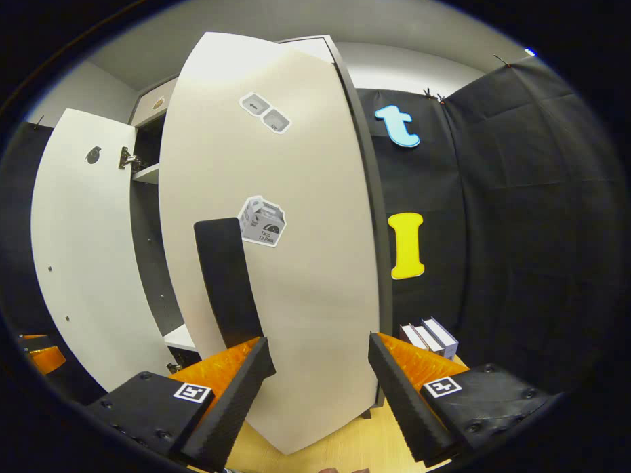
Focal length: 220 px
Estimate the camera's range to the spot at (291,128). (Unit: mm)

267 millimetres

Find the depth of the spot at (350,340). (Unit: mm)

291 millimetres

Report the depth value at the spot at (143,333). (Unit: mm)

313 millimetres

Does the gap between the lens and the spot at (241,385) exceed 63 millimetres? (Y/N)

Y

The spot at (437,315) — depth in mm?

892 millimetres

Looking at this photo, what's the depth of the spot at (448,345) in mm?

374 millimetres

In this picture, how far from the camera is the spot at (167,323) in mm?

408 millimetres

